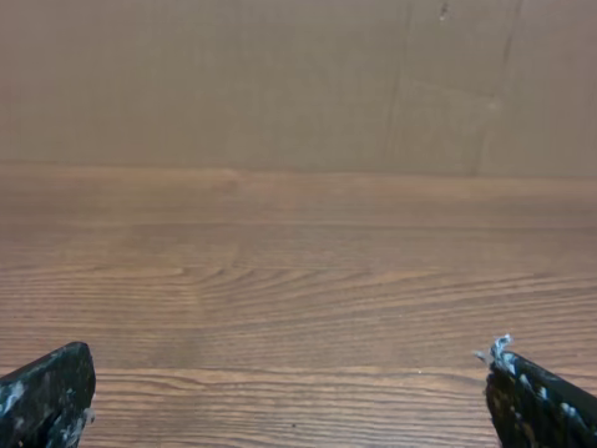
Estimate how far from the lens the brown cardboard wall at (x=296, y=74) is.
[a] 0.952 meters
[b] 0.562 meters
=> [b]
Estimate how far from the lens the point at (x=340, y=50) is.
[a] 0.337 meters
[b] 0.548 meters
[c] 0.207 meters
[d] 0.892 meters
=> [b]
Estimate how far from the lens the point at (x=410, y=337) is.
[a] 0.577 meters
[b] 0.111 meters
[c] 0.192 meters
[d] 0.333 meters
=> [d]
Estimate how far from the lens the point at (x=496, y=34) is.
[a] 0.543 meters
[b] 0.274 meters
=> [a]
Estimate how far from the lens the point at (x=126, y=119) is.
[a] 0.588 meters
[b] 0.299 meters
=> [a]
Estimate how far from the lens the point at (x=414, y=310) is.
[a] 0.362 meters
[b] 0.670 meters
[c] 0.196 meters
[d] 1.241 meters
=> [a]
